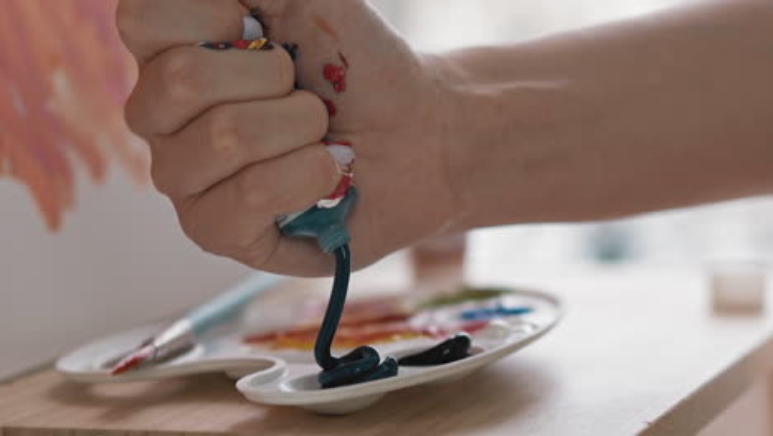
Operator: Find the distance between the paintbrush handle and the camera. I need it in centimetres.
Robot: 67.3
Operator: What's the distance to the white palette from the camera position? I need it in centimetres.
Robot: 54.9
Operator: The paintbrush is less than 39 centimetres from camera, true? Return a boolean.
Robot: False
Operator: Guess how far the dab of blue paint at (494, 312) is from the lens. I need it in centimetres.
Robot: 63.2
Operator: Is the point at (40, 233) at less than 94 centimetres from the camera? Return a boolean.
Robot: True
